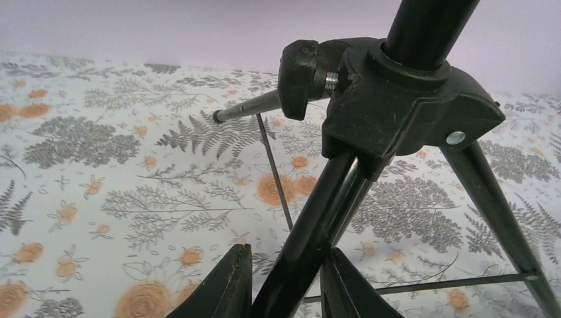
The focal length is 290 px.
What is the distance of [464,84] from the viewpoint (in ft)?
0.308

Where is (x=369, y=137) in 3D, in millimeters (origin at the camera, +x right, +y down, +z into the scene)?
(24, -6, 80)

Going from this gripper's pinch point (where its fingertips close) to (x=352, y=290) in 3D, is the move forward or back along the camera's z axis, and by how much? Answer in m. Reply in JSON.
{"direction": "back", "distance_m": 0.030}

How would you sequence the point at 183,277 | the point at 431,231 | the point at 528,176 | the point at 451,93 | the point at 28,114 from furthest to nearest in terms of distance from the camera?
the point at 528,176, the point at 28,114, the point at 431,231, the point at 183,277, the point at 451,93

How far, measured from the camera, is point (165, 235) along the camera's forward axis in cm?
27.8

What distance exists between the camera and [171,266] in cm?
25.9

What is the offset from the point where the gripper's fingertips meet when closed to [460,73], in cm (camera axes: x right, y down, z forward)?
(5.9, -6.3, 0.2)

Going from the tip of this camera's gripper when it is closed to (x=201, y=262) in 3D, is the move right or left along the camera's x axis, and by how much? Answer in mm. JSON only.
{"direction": "left", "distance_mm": 76}

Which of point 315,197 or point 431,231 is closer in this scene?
point 315,197

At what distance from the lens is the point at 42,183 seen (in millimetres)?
298

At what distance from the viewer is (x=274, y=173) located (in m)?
0.352

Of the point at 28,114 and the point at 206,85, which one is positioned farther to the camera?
the point at 206,85

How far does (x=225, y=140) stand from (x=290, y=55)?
0.300 m

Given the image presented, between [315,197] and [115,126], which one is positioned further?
[115,126]

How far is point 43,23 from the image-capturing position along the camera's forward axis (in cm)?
42.6

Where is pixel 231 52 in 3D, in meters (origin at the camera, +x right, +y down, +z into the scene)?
(-0.086, -0.179, 0.486)

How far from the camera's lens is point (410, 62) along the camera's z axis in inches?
3.45

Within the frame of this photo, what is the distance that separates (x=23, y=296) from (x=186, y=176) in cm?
16.7

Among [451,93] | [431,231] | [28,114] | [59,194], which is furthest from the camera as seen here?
[28,114]

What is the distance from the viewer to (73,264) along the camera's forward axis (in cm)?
24.8

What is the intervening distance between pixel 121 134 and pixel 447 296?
410 millimetres

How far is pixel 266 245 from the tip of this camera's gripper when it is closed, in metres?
0.199

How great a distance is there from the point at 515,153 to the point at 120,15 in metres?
0.653

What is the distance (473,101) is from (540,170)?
47.7 cm

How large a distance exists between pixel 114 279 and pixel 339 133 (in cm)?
25.4

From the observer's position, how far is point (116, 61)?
474mm

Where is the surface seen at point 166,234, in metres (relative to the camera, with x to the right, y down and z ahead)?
(-0.113, 0.075, 0.279)
